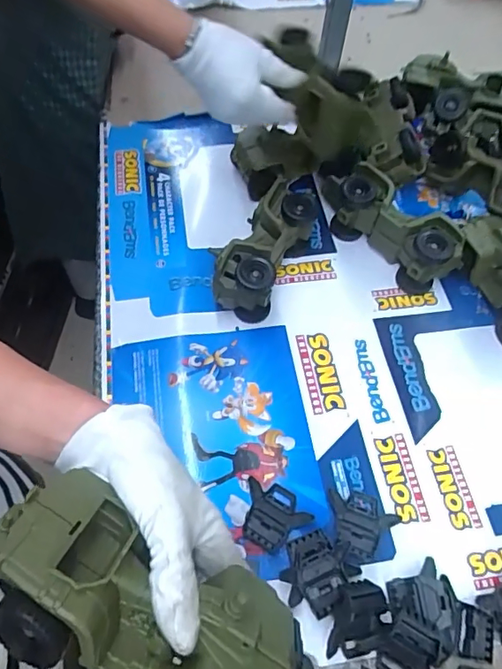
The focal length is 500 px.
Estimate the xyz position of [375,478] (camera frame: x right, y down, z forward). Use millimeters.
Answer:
(125, 144, 525)

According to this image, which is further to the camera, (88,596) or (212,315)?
(212,315)

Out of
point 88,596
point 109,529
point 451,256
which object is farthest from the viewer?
point 451,256

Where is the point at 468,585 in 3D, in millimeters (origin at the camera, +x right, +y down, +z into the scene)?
(198, 228, 485)

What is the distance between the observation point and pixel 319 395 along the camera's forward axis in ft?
1.848

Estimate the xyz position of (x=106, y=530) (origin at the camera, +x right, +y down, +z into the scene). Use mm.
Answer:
(-91, 123, 323)

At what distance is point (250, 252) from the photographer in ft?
1.827

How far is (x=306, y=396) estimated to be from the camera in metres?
0.561

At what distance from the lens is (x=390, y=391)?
571 mm

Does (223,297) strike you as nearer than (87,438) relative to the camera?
No

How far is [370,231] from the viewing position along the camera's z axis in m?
0.634

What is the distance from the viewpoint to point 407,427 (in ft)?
1.807

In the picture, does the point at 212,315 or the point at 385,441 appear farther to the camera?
the point at 212,315

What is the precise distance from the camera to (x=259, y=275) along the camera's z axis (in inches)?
21.42

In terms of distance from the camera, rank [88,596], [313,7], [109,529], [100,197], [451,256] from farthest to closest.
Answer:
1. [313,7]
2. [100,197]
3. [451,256]
4. [109,529]
5. [88,596]

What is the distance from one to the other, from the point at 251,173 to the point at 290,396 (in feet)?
0.995

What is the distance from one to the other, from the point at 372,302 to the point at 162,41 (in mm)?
382

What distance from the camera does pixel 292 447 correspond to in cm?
53.4

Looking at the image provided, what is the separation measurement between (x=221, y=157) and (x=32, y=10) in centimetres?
31.6

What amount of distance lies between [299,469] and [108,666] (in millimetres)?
271

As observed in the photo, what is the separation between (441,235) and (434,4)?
705mm

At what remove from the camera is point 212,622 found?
0.278 meters

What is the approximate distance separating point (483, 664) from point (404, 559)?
9.2 cm
